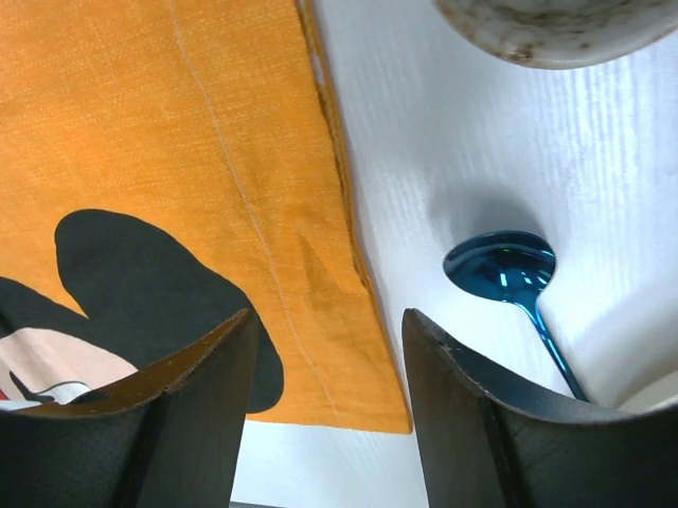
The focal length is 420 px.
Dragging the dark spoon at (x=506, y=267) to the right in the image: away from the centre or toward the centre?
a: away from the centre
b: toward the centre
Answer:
a: away from the centre
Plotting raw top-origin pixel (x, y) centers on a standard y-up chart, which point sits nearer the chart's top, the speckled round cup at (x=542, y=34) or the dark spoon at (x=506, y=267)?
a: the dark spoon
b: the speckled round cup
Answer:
a: the dark spoon
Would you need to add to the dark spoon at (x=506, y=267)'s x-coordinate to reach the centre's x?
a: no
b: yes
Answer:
a: no
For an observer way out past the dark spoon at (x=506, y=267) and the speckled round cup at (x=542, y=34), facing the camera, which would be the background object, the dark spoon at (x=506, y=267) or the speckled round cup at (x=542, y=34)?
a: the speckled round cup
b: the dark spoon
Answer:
a: the speckled round cup
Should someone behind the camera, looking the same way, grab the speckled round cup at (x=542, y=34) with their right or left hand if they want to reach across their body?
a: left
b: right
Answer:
a: left
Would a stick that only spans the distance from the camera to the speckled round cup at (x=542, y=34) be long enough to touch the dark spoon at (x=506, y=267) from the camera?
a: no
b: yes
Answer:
a: no
